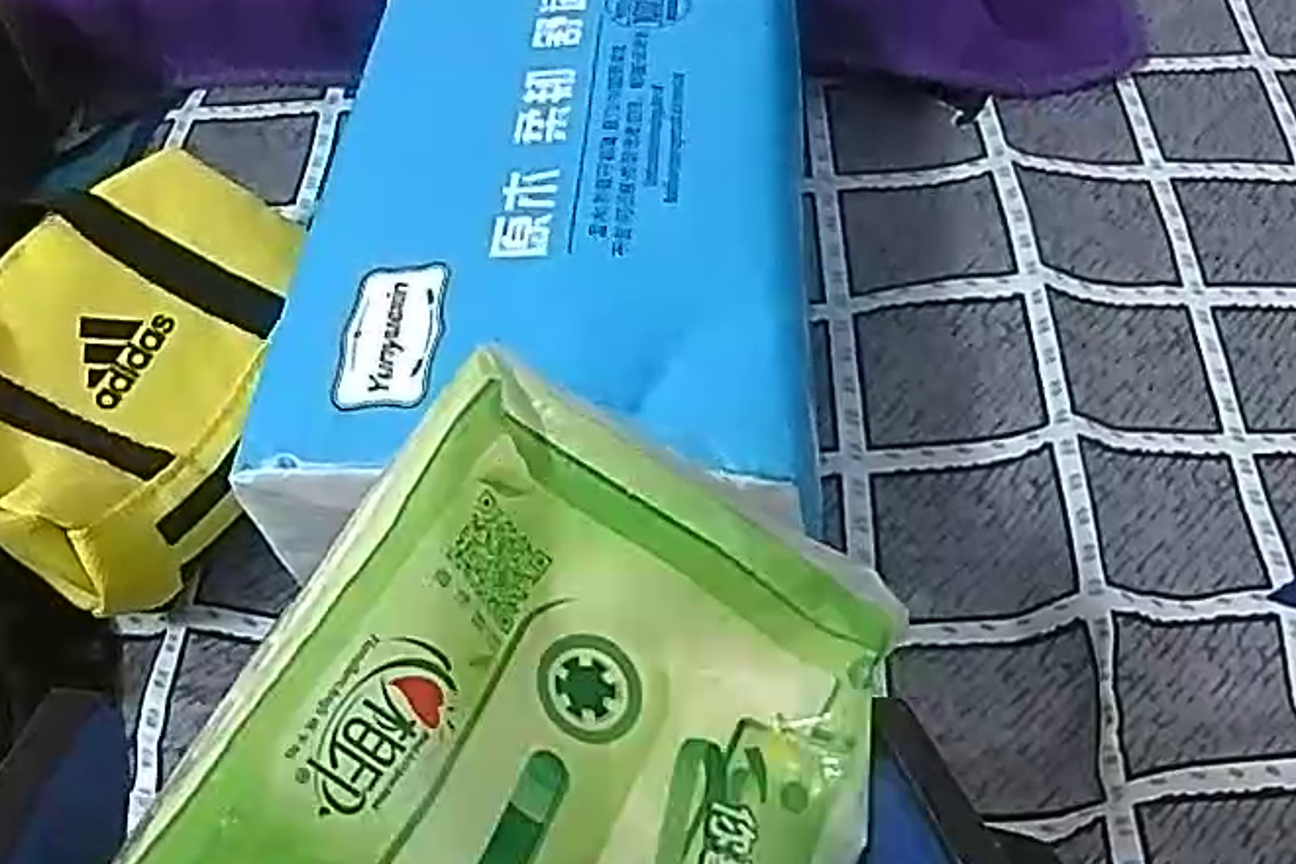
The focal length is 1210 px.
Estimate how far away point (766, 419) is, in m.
0.171
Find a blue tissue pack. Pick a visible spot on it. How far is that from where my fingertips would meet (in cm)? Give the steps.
Where the fingertips would meet: at (489, 733), depth ≈ 12.9 cm
Blue tissue pack: at (568, 226), depth ≈ 19.6 cm
Forward = object depth − fingertip depth = 19.6 − 12.9 = 6.7 cm
Right of the fingertips ≈ 1.3 cm
Down from the fingertips ≈ -6.5 cm
Straight-line distance = √(forward² + right² + down²) = √(6.7² + 1.3² + (-6.5)²) = 9.4 cm
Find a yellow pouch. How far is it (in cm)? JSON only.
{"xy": [81, 399], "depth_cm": 23.7}
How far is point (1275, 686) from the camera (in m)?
0.174
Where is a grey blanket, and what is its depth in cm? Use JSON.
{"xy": [1141, 323], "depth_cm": 23.0}
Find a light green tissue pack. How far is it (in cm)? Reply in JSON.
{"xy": [472, 829], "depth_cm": 9.3}
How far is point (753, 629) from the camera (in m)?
0.103
